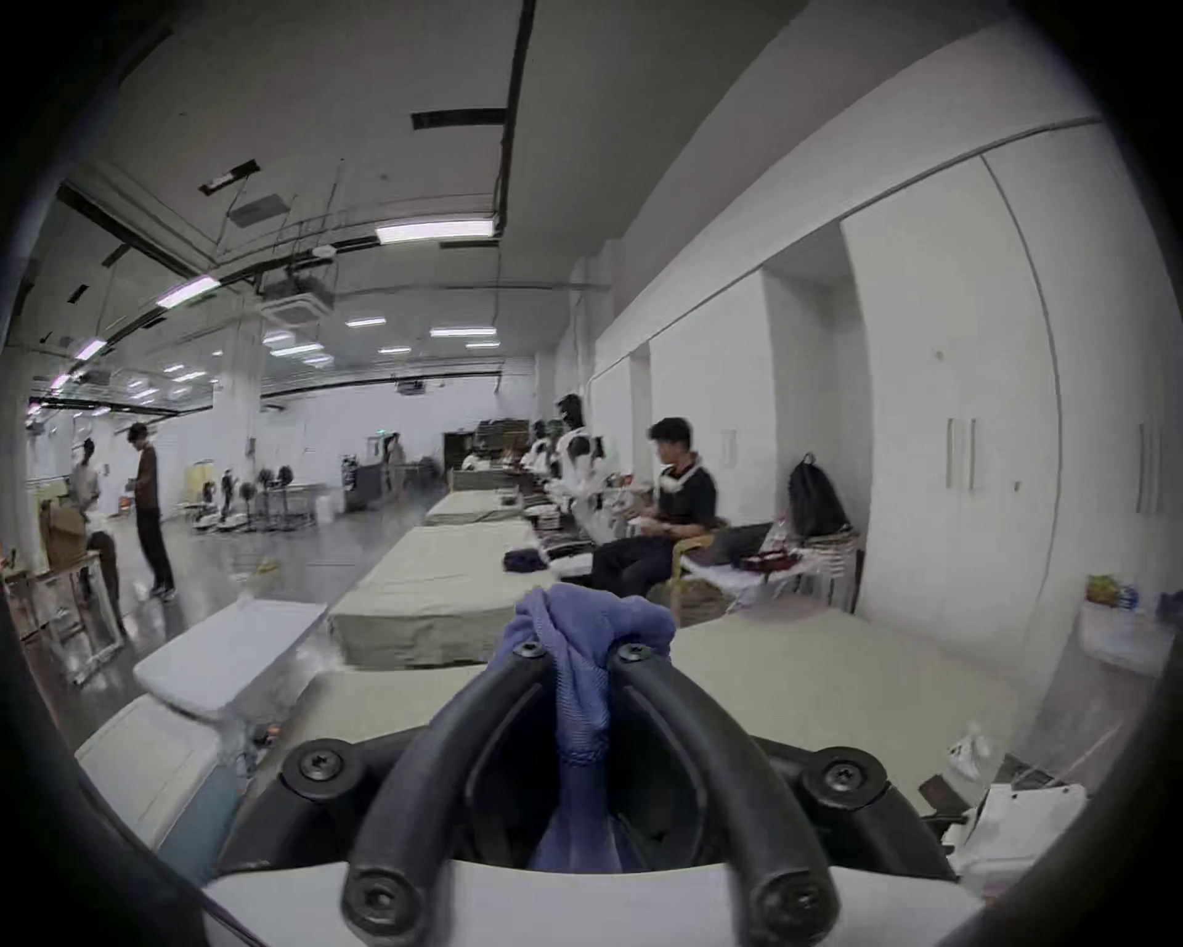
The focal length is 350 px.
For my lab report, what is the width of the shirt at pixel (687,504)?
A) 0.12m
B) 0.17m
C) 0.33m
D) 0.23m
Answer:
C)
What distance is the shirt at pixel (687,504) from the camera at?
A) 1.89m
B) 3.29m
Answer:
A)
